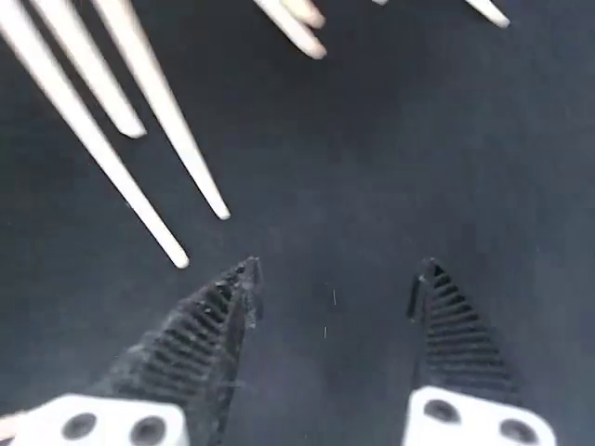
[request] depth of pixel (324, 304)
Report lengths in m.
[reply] 0.191 m
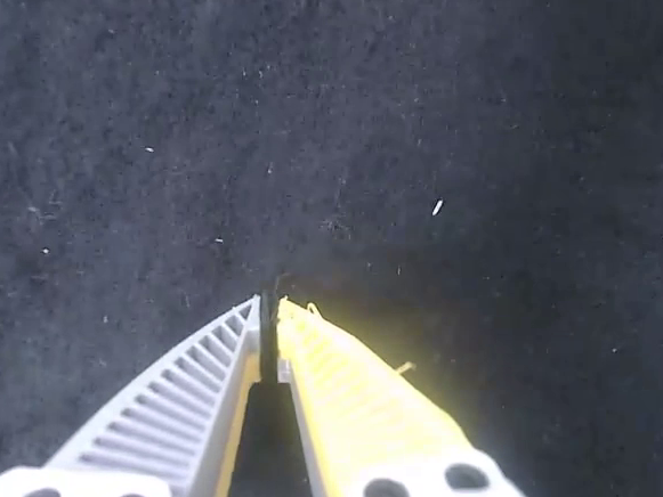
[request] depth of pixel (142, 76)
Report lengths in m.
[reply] 0.134 m
